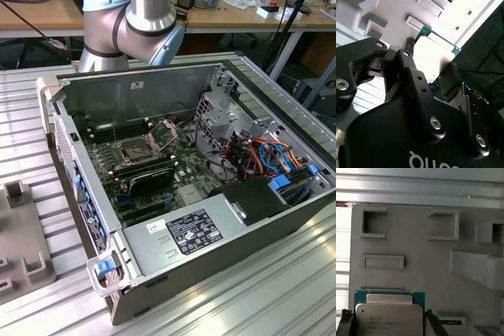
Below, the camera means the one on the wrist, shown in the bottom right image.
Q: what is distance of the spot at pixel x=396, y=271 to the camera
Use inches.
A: 13.8
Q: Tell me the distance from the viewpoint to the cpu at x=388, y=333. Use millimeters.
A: 152
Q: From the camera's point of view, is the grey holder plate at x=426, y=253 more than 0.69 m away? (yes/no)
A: No
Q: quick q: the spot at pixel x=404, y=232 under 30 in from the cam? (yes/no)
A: Yes
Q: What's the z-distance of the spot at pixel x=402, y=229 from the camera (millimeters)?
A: 350
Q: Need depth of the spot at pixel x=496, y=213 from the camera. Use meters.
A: 0.373
